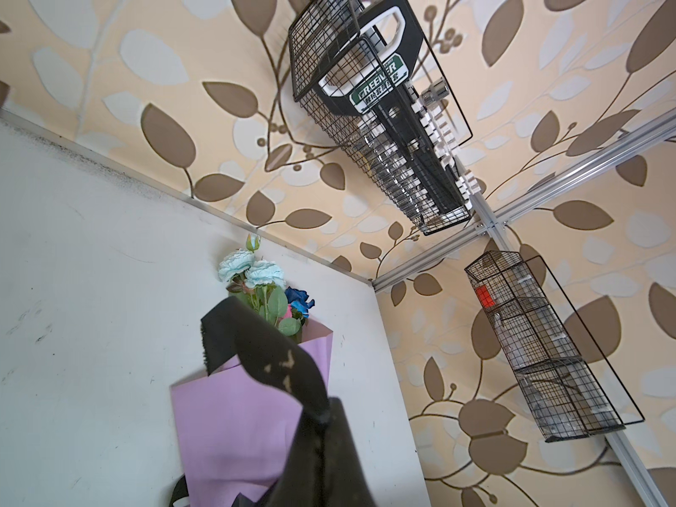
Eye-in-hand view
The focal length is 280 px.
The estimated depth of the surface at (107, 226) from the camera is 0.408 m.
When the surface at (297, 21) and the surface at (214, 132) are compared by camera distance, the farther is the surface at (214, 132).
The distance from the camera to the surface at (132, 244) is 0.424 m.
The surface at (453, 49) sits 0.459 m from the camera.
